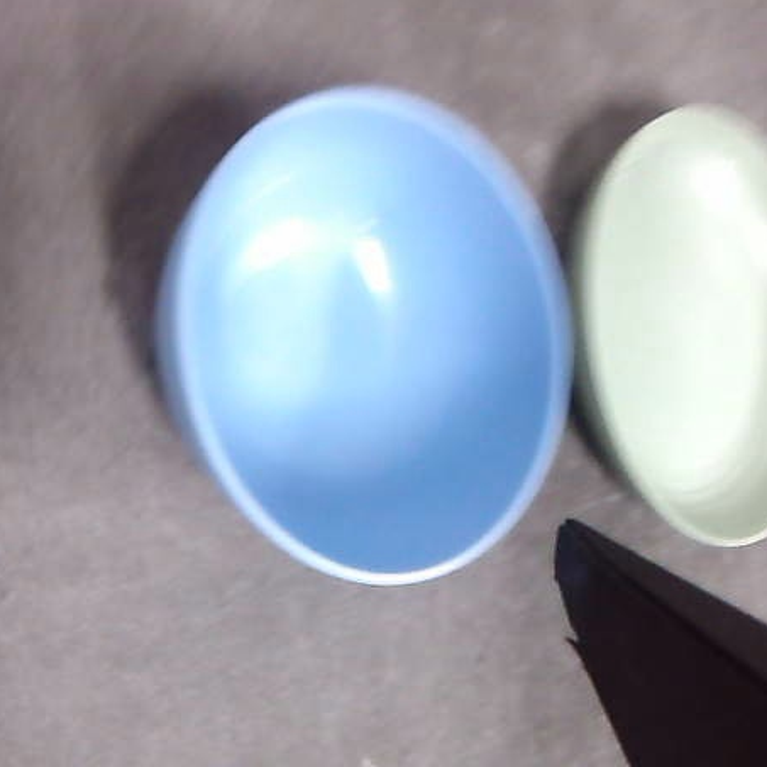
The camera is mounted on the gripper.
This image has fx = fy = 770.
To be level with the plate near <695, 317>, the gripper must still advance 25.7 cm.
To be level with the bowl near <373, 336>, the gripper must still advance 15.0 cm.
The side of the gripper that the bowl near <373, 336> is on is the right.
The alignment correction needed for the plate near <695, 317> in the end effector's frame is 20.4 cm right and 4.1 cm down.
